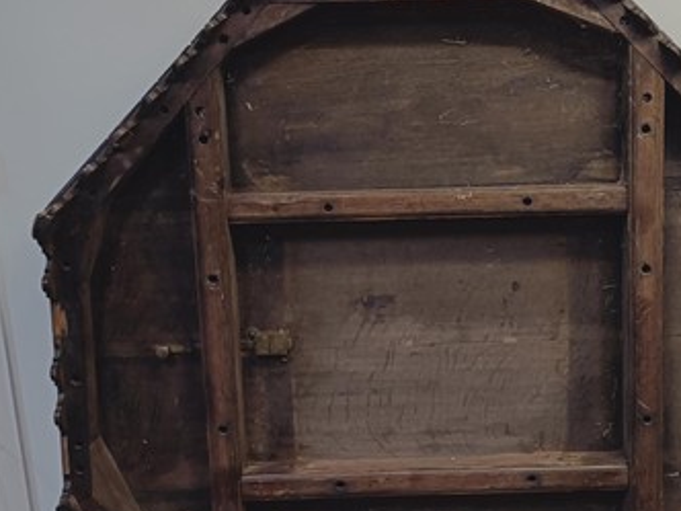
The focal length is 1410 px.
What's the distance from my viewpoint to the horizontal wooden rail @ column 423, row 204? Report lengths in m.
about 2.332 m
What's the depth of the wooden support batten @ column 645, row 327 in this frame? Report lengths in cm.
about 233.6 cm
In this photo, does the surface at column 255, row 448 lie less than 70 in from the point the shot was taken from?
no
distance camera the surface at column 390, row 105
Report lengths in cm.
about 236.3 cm
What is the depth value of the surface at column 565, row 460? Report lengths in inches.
about 95.9 in
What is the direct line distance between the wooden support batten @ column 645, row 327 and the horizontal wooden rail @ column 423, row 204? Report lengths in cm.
about 42.0 cm
